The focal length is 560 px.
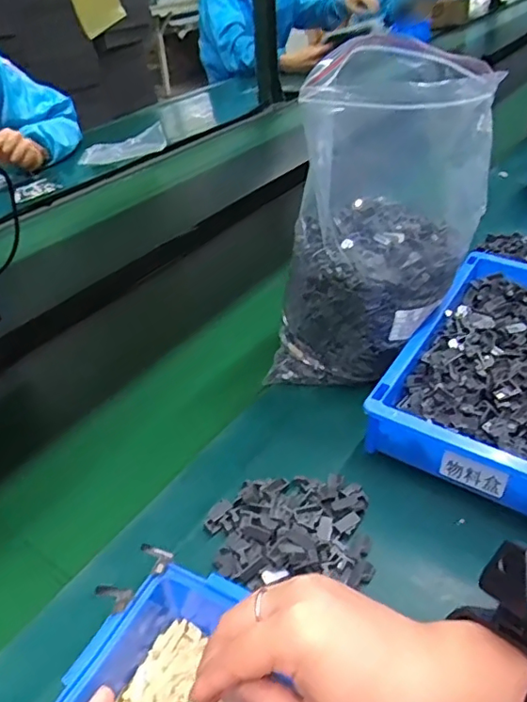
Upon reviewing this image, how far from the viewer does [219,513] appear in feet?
1.477

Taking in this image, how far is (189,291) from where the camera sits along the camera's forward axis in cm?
96.4

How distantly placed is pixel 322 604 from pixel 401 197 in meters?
0.423

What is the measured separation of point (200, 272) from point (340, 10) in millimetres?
1590

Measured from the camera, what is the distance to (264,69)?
4.742ft

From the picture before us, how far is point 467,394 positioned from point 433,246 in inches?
5.52

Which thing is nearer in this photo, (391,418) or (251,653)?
(251,653)

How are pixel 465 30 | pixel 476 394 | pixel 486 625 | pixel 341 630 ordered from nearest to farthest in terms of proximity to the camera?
pixel 341 630 < pixel 486 625 < pixel 476 394 < pixel 465 30

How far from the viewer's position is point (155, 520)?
0.463 metres

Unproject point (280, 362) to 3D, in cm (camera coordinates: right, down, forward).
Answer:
(1.8, 1.2, 58.9)

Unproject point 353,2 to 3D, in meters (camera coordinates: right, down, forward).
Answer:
(0.315, -1.223, 1.949)

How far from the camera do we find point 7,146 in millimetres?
1117

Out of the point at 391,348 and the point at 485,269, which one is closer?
the point at 391,348

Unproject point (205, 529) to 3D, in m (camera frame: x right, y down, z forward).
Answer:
(-0.046, 0.141, 0.441)

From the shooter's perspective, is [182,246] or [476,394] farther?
[182,246]

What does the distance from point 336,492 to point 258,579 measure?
0.099m

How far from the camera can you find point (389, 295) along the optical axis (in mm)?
483

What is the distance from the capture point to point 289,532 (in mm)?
424

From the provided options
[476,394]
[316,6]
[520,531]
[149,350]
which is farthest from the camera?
[316,6]

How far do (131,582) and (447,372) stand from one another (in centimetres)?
32.8

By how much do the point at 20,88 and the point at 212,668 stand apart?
54.72 inches

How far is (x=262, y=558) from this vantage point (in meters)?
0.407

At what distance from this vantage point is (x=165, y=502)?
0.481m
